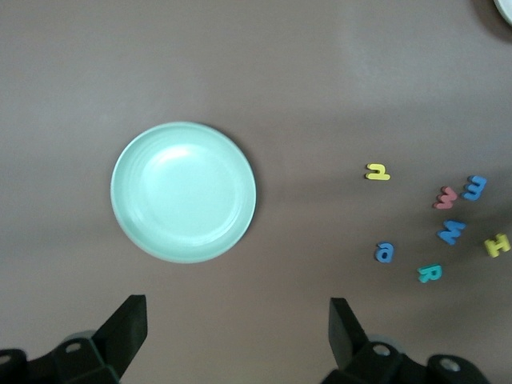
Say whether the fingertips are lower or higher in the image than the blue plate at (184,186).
lower
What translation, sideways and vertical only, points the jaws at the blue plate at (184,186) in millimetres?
left by 97 millimeters, then up by 51 millimeters
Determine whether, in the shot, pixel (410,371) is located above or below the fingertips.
below
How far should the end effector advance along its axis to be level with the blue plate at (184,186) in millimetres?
290 millimeters
